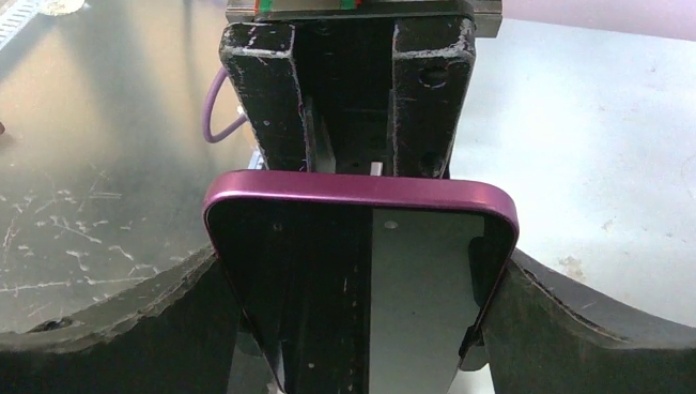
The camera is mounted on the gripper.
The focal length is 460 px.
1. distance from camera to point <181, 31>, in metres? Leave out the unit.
0.586
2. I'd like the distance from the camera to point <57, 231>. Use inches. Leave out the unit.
15.8
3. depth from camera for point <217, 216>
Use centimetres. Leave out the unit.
10.3
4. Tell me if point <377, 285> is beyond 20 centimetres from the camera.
no
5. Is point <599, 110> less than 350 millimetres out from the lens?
no
